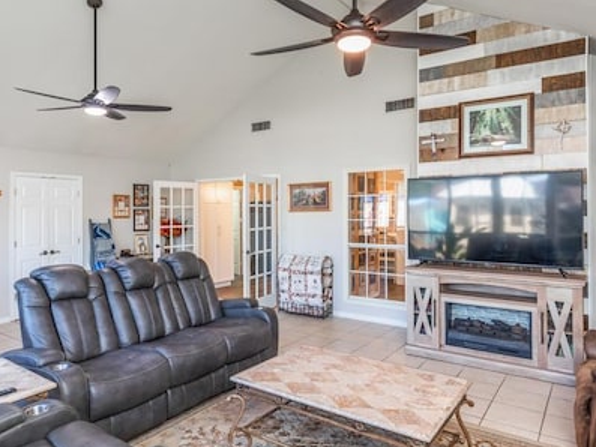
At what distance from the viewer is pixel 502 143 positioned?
4.51 m

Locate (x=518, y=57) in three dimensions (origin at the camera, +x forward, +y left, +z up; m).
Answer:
(4.36, -2.21, 1.67)

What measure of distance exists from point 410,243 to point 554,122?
1852mm

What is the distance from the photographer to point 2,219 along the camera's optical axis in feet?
19.6

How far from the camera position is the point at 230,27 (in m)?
5.51

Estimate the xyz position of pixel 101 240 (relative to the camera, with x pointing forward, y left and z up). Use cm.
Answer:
(698, 316, -26)

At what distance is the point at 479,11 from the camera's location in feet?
13.3

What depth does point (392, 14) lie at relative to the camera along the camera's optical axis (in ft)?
8.07

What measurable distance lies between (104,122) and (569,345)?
6.24 meters

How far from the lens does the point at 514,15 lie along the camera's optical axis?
151 inches

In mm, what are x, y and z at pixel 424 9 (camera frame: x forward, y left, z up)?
(4932, -1441, 2458)

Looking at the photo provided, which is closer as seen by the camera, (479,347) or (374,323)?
(479,347)

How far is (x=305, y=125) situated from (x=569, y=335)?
4223mm

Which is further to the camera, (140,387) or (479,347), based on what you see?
(479,347)

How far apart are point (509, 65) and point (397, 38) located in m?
2.30

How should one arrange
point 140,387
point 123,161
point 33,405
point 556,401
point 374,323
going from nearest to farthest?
point 33,405, point 140,387, point 556,401, point 374,323, point 123,161

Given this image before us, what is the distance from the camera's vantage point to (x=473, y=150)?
464 cm

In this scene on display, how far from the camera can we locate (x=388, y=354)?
15.6ft

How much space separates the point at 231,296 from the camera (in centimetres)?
774

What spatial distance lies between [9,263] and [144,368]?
4.35 metres

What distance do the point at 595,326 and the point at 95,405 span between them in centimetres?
474

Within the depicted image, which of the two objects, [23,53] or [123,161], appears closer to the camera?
[23,53]

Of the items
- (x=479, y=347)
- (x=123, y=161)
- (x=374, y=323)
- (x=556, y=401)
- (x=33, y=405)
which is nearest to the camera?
(x=33, y=405)
